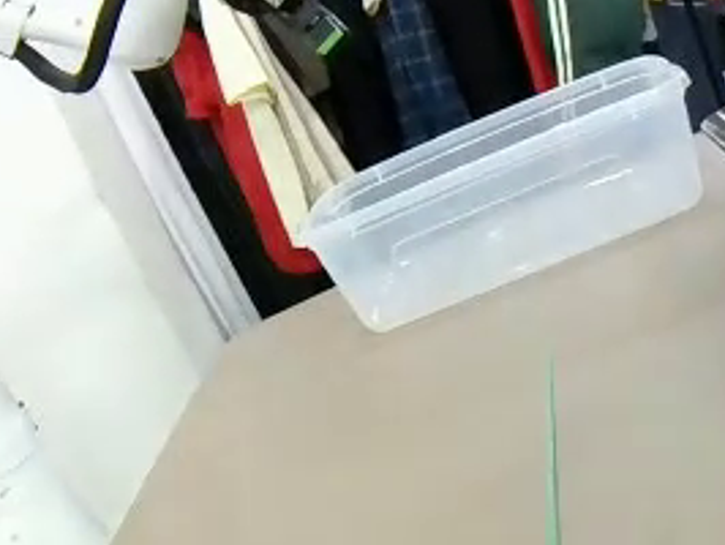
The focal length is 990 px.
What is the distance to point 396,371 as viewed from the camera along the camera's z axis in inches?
27.33

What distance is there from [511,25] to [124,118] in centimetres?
89.1

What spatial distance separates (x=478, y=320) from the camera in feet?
2.367

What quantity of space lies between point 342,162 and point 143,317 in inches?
20.49

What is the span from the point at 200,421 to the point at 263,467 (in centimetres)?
19.1

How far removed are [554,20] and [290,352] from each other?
1115 millimetres

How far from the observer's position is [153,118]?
7.628ft

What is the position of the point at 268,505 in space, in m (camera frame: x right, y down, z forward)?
(-0.059, 0.138, 0.580)

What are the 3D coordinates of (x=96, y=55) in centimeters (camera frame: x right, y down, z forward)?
(-23.1, -18.9, 81.8)

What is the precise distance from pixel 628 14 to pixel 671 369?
1.424 meters

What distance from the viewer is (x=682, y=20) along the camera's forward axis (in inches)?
129.89

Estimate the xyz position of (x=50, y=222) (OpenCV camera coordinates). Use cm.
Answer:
(-65.3, -12.1, 199.7)

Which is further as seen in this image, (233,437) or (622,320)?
(233,437)

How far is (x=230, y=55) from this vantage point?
1957 mm

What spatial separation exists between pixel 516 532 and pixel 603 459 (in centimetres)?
5.8

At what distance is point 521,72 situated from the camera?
6.188 feet

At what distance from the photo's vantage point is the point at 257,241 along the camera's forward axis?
8.130 feet

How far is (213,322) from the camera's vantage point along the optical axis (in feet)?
7.216

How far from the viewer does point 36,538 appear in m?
0.914
